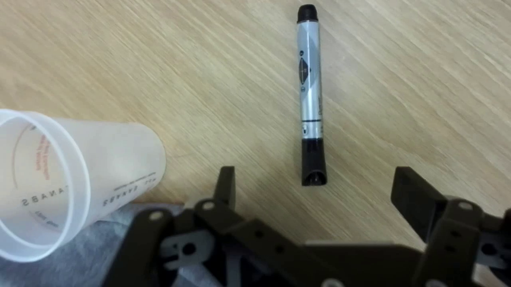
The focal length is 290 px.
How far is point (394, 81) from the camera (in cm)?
21.1
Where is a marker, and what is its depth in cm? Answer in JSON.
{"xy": [309, 63], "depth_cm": 21.1}
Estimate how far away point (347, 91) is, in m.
0.220
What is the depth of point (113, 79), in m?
0.272
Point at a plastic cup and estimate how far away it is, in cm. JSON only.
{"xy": [80, 166], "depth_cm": 17.0}
